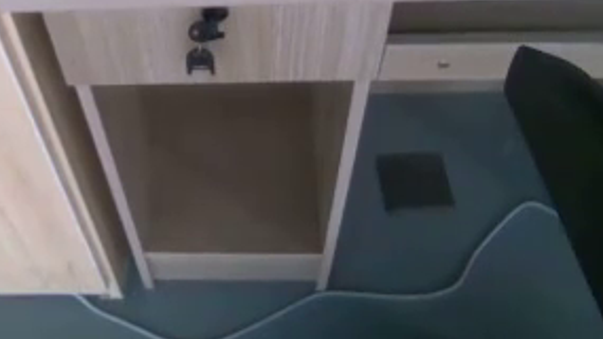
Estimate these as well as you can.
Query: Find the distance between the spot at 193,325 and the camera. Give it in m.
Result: roughly 1.085 meters
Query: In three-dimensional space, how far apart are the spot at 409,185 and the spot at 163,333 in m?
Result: roughly 0.469 meters
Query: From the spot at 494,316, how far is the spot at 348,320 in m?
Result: roughly 0.220 meters
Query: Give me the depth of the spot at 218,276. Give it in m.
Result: roughly 1.085 meters
